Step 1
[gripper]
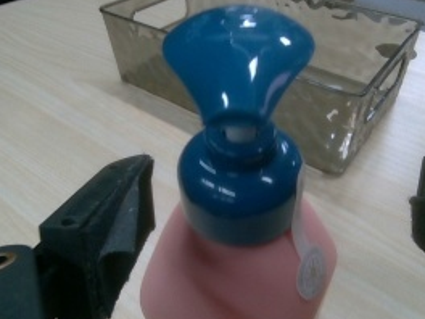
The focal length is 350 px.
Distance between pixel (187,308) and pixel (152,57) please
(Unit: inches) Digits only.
10.1
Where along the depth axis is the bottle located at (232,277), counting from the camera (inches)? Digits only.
4.1
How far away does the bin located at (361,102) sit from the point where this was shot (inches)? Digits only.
8.4
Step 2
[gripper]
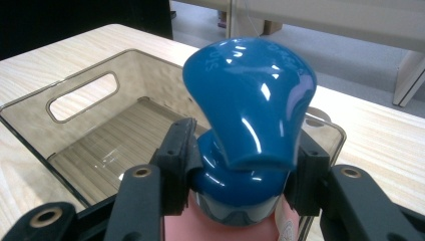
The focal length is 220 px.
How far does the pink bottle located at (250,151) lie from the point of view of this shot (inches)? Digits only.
2.3
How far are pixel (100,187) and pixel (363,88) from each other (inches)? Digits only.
71.3
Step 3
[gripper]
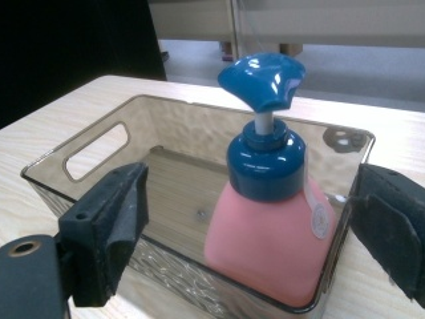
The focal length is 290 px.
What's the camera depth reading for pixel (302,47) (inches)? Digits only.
96.0
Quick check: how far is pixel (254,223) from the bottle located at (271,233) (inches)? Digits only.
0.4
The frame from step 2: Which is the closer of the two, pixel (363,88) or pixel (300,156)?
pixel (300,156)
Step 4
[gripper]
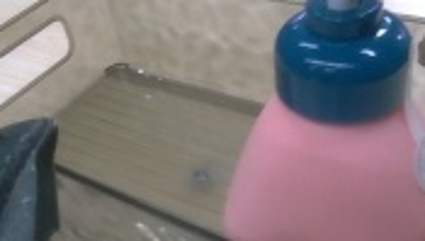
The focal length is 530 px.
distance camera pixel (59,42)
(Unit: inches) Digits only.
17.6
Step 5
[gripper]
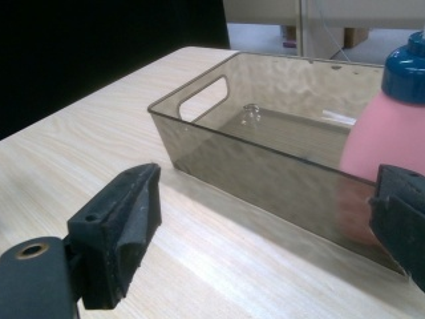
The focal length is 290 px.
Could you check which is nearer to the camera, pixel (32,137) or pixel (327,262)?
pixel (327,262)
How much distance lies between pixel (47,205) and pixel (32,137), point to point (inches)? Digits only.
7.8
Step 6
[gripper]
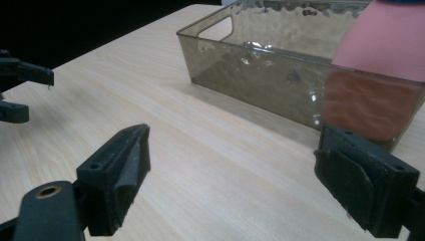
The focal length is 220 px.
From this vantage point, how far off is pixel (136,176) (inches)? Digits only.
3.2
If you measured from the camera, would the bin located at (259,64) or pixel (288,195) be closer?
pixel (288,195)
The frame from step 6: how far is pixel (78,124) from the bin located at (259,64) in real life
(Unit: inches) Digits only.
10.2
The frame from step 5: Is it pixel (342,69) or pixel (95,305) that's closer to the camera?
pixel (95,305)
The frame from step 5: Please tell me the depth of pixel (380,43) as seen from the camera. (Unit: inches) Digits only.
83.8
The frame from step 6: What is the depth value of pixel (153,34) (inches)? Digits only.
20.8
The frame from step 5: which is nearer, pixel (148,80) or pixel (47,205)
pixel (47,205)
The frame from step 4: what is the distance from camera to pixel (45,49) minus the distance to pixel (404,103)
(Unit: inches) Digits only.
11.5
